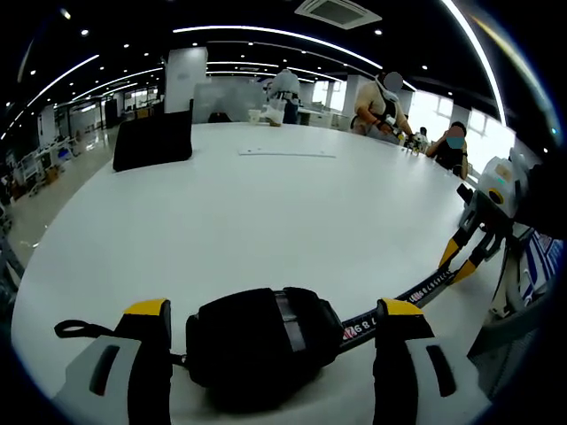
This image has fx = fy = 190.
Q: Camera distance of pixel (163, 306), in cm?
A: Approximately 7.7 centimeters.
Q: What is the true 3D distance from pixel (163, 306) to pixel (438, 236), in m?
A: approx 0.426 meters
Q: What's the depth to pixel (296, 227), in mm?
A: 249 millimeters or so.
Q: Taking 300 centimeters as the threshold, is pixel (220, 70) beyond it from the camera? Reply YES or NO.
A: YES
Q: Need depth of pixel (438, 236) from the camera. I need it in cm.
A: Estimated at 27.1 centimeters.
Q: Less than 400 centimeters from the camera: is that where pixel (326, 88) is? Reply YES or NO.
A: NO
